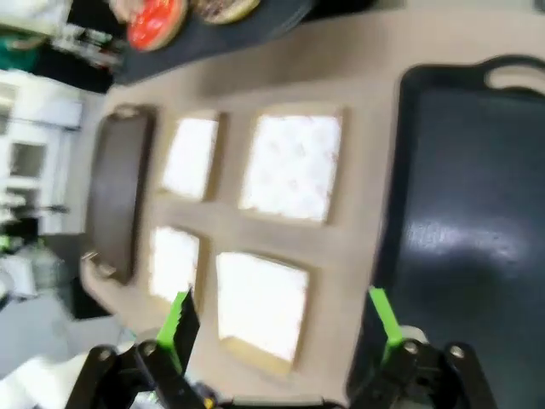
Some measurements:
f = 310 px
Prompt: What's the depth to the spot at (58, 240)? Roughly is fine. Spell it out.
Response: one hundred seventy-five centimetres

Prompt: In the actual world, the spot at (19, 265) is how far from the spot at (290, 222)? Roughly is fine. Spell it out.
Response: one hundred eighty-one centimetres

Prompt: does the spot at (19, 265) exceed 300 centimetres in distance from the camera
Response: no

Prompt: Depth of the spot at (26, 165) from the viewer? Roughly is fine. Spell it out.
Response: three hundred eleven centimetres

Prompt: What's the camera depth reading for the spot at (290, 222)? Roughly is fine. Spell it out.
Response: thirty-nine centimetres

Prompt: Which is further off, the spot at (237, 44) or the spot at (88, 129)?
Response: the spot at (88, 129)

